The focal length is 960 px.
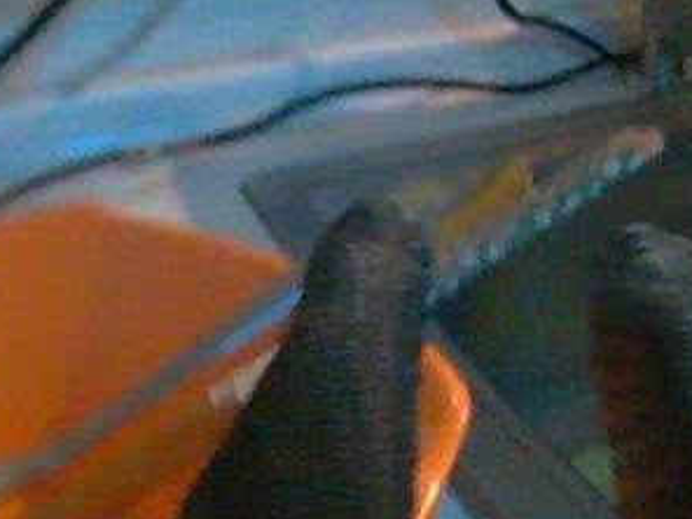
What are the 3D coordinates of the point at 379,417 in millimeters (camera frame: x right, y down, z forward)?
(3, 12, 71)

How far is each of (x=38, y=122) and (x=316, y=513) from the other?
43.0 cm

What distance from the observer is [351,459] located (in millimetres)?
66

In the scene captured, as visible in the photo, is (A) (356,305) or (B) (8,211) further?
(B) (8,211)

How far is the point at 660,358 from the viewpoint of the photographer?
0.245 ft

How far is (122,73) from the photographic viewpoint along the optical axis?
47.8 cm

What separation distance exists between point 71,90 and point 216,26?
0.254 feet

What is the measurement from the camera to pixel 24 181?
44.0cm

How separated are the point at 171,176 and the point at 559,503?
0.901 ft

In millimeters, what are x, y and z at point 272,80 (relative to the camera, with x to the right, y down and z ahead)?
(-38, -93, 495)

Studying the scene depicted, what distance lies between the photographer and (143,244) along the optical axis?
0.25 metres

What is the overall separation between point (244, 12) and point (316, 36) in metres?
0.04

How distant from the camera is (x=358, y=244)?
0.306 ft

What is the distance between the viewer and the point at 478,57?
522 mm

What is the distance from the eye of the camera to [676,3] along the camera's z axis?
0.46 m

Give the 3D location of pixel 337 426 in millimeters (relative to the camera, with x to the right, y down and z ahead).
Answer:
(0, 12, 68)

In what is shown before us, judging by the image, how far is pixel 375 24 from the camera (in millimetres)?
510

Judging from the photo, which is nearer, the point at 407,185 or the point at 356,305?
the point at 356,305

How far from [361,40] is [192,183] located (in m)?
0.13
